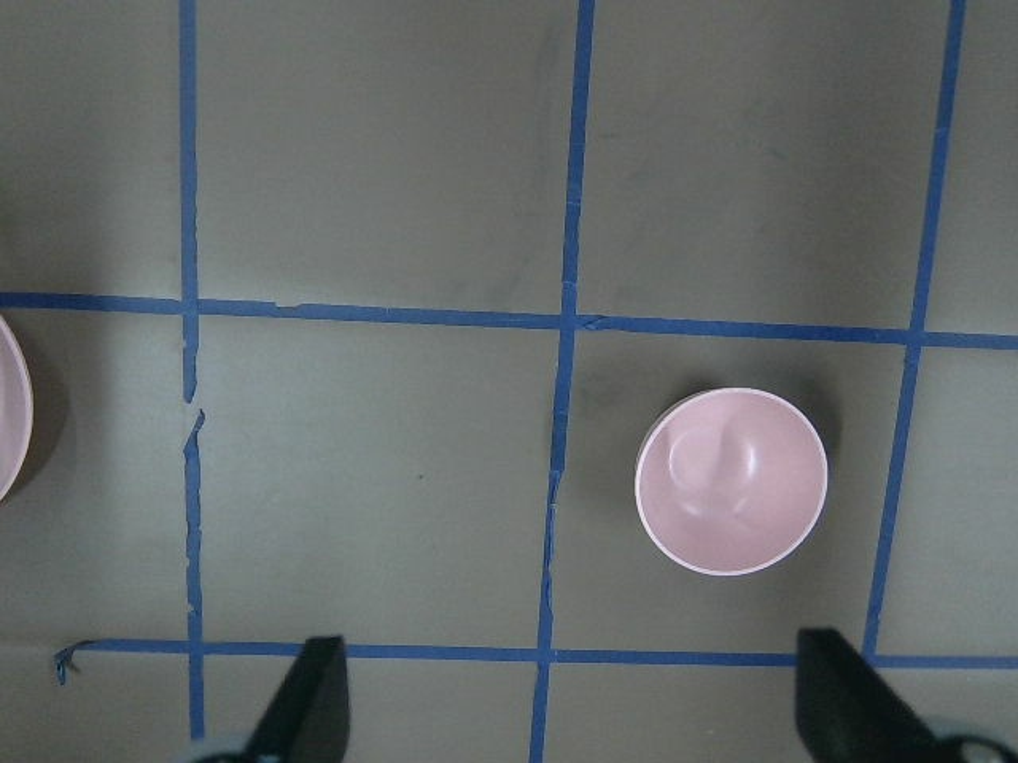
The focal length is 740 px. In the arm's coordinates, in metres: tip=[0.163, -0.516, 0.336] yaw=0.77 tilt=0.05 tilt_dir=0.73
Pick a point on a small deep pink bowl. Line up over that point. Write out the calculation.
Small deep pink bowl: pixel (734, 460)
Going straight down, the gripper lands at: (510, 418)
Error right in the picture: about 0.149 m
Error up in the picture: about -0.032 m
Picture right, in the arm's axes = (cos(yaw), sin(yaw)) = (cos(0.77), sin(0.77)) = (0.718, 0.696)
Picture up, in the arm's axes = (-sin(yaw), cos(yaw)) = (-0.696, 0.718)
Move = error right * picture right + error up * picture up = 0.149 * (0.718, 0.696) + (-0.032) * (-0.696, 0.718) = (0.129, 0.081) m
Target = tip + move = (0.163, -0.516) + (0.129, 0.081) = (0.292, -0.435) m
Length of the move = sqrt(0.129^2 + 0.081^2) = 0.152 m
Lined up already (within 0.02 m)? 0.152 >= 0.02, so no
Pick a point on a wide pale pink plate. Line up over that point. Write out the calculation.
Wide pale pink plate: pixel (16, 390)
Going straight down, the gripper lands at: (510, 418)
Error right in the picture: about -0.305 m
Error up in the picture: about 0.029 m
Picture right, in the arm's axes = (cos(yaw), sin(yaw)) = (cos(0.77), sin(0.77)) = (0.718, 0.696)
Picture up, in the arm's axes = (-sin(yaw), cos(yaw)) = (-0.696, 0.718)
Move = error right * picture right + error up * picture up = -0.305 * (0.718, 0.696) + 0.029 * (-0.696, 0.718) = (-0.239, -0.191) m
Target = tip + move = (0.163, -0.516) + (-0.239, -0.191) = (-0.076, -0.707) m
Length of the move = sqrt((-0.239)^2 + (-0.191)^2) = 0.306 m
Lined up already (within 0.02 m)? 0.306 >= 0.02, so no
